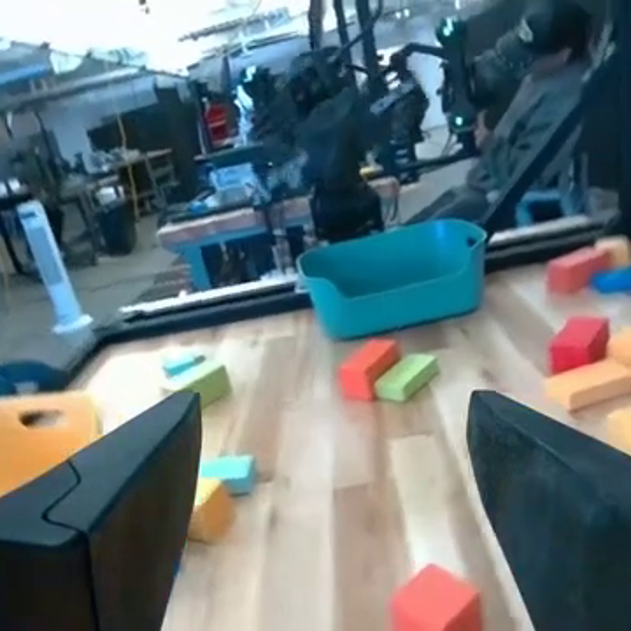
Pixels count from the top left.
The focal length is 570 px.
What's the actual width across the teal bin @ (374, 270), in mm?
Best guess: 182 mm.

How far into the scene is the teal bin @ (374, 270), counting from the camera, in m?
Estimated at 0.720 m.

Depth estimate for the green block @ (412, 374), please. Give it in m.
Approximately 0.492 m.

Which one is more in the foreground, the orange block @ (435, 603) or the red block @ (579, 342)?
Looks like the orange block.

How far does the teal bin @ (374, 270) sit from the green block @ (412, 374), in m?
Around 0.252 m.

